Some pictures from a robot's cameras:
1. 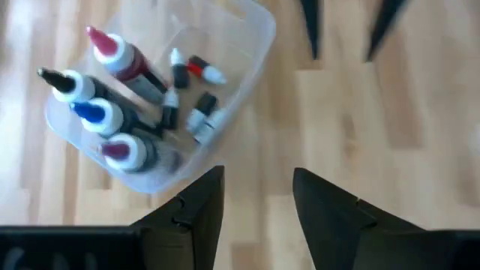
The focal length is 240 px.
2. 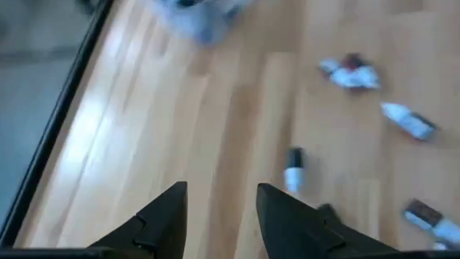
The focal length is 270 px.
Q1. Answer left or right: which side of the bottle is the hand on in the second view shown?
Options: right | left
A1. left

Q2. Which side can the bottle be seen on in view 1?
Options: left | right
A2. left

